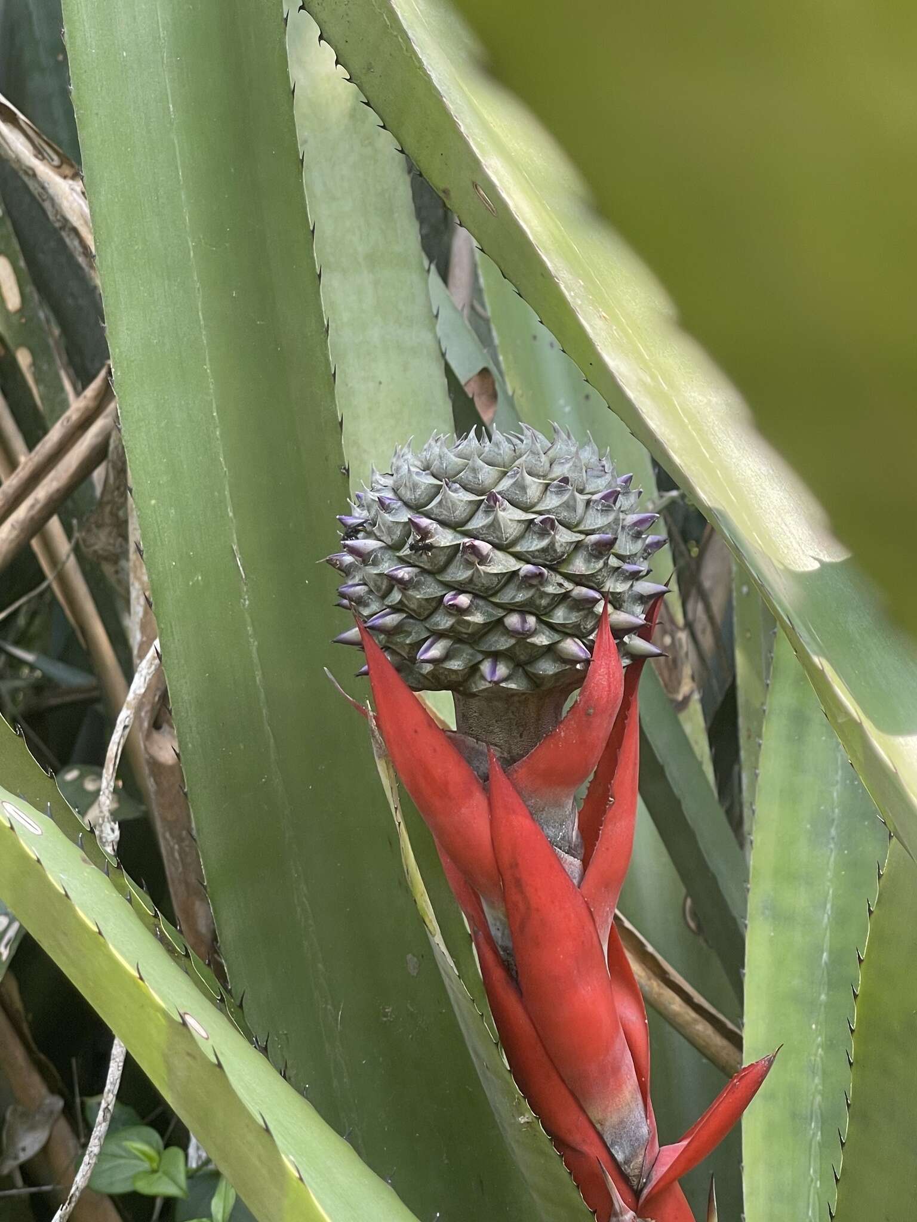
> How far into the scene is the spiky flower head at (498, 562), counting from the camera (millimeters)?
431 millimeters
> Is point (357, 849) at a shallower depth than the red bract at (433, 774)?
no
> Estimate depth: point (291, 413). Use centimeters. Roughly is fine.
55 centimeters
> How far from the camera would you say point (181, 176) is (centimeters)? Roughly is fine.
53 centimeters
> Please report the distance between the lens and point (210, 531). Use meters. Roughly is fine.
0.52 meters
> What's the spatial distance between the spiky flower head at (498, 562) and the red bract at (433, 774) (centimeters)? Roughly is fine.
6 centimeters
